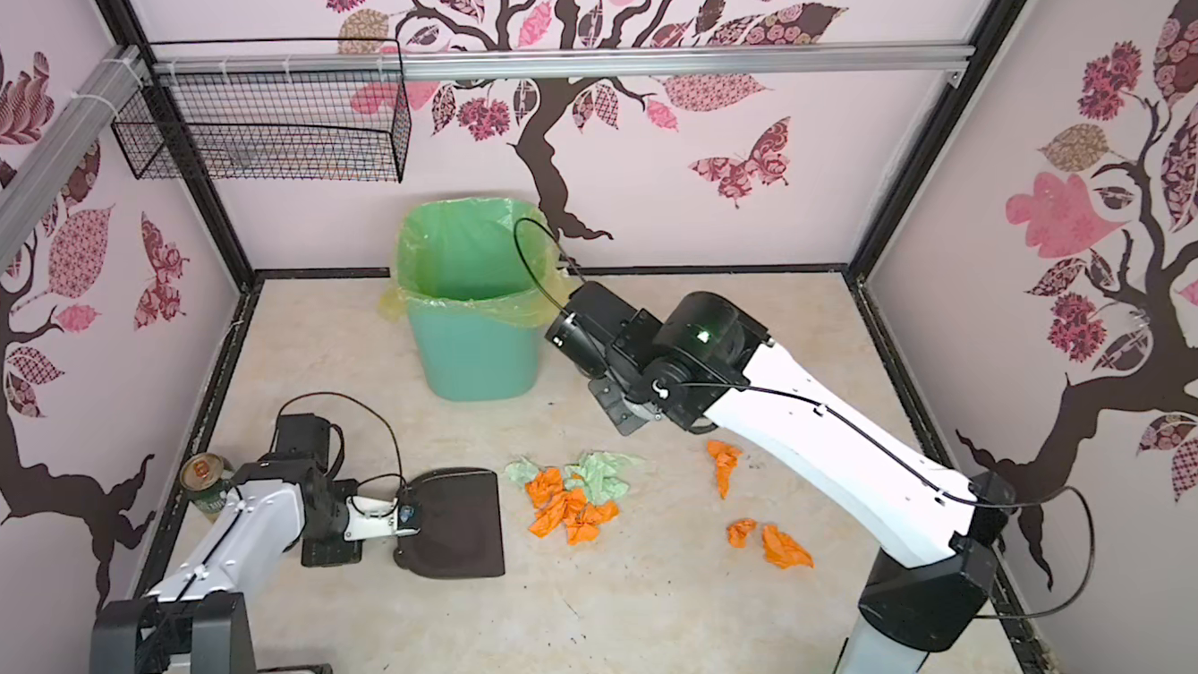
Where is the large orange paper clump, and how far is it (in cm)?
(563, 507), 92.1 cm
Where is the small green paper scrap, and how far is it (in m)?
(525, 468), 0.956 m
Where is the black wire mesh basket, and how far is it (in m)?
(344, 123), 0.809 m
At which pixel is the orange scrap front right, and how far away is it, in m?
(779, 547), 0.879 m
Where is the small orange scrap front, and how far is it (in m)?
(737, 533), 0.897 m
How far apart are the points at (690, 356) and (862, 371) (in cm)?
79.2
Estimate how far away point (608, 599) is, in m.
0.860
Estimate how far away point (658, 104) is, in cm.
102.7
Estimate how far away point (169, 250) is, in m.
1.024
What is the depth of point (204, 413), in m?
1.100
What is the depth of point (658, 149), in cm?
109.0
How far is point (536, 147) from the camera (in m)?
1.082
